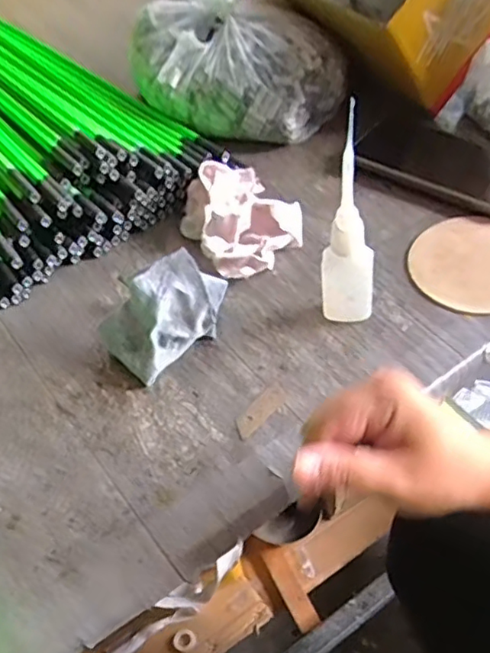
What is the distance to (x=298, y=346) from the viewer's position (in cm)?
42.6

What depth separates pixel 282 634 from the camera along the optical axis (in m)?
0.955

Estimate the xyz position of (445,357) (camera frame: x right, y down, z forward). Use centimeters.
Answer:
(14.1, 2.6, 39.9)

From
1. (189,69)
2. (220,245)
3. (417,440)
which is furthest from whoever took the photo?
(189,69)

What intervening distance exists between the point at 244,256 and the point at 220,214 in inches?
1.74

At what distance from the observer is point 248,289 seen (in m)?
0.473

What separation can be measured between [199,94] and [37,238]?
204mm

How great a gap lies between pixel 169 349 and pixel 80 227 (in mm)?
144

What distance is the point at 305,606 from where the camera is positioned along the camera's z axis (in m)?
0.866

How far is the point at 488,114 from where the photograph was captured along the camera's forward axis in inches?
21.67

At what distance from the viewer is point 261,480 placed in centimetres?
35.2

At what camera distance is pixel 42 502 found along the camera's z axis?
0.365 m

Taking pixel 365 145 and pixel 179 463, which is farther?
pixel 365 145

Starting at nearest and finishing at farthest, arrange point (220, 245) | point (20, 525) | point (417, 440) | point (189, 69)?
1. point (417, 440)
2. point (20, 525)
3. point (220, 245)
4. point (189, 69)

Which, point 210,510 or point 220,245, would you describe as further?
point 220,245

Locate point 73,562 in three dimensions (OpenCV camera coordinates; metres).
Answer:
(-0.103, 0.144, 0.331)

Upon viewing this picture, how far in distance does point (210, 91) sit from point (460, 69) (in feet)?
0.729

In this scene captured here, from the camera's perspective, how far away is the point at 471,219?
0.481m

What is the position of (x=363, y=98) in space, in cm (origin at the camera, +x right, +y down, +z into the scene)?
(11.6, -20.0, 60.6)

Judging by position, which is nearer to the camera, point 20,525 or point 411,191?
point 20,525

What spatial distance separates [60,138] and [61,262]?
4.12 inches

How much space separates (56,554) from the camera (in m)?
0.336
